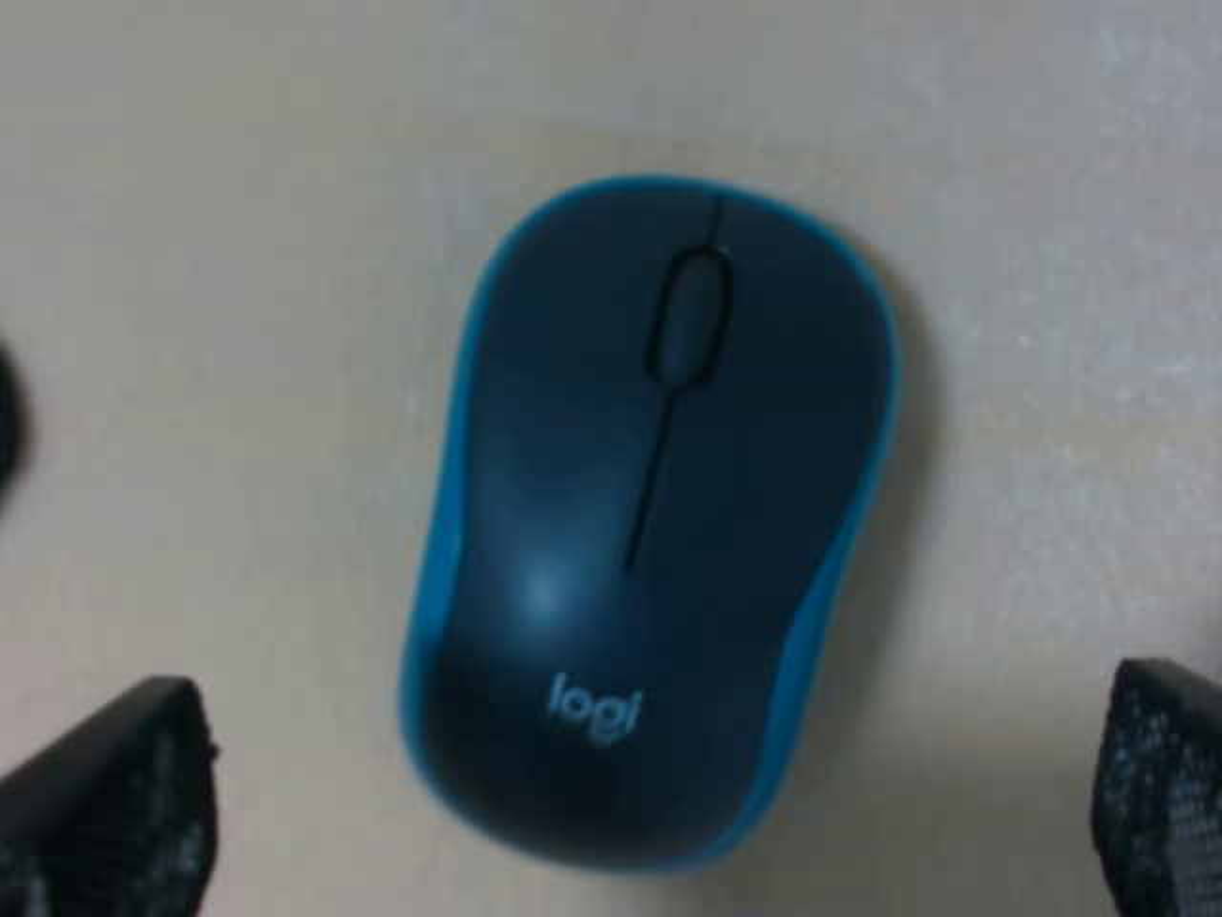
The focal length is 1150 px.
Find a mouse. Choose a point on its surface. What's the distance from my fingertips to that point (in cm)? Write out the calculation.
Where the fingertips would meet: pixel (651, 761), depth ≈ 12.0 cm
Mouse: pixel (650, 526), depth ≈ 14.8 cm
Ahead = object depth − fingertip depth = 14.8 − 12.0 = 2.8 cm
Right of the fingertips ≈ 0.1 cm
Down from the fingertips ≈ -2.3 cm
Straight-line distance = √(ahead² + right² + down²) = √(2.8² + 0.1² + (-2.3)²) = 3.6 cm
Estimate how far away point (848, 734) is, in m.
0.187
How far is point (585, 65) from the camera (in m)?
0.180
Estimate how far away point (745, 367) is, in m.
0.152
